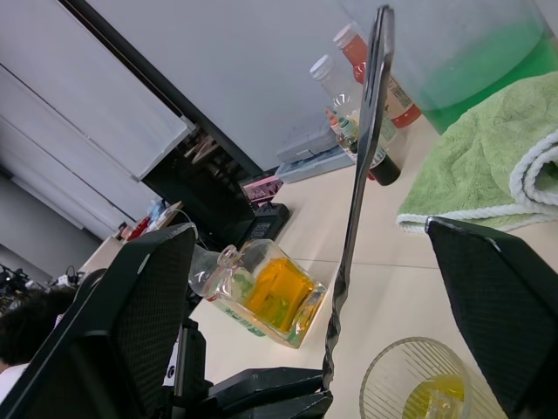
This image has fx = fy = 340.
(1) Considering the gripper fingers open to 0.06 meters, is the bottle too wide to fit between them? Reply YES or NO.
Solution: YES.
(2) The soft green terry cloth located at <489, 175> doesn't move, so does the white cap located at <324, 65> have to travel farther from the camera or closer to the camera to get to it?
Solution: Closer.
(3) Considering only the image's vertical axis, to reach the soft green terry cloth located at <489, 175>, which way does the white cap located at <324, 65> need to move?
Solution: Down.
